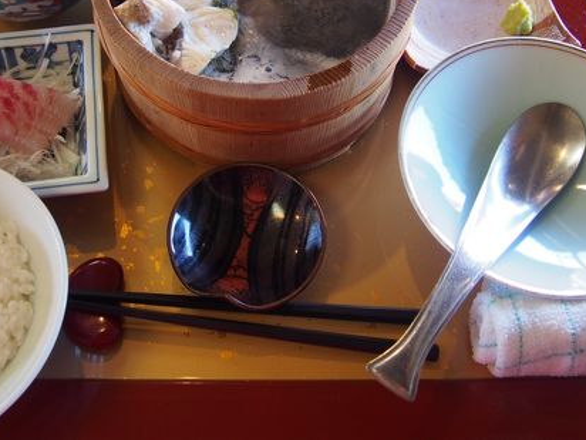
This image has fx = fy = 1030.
What does the metal spoon measure lengthwise? Measure in inches. Roughly is fine. Use a full sentence.
The overall length of the metal spoon works out to 7 in.
Could you work out the distance between the wooden tub seen at [273, 104] and the sashimi plate seen at [23, 64]? Measure in inches. Roughly is fine. Use a full sentence.
The distance separating the wooden tub seen at [273, 104] and the sashimi plate seen at [23, 64] is roughly 7 in.
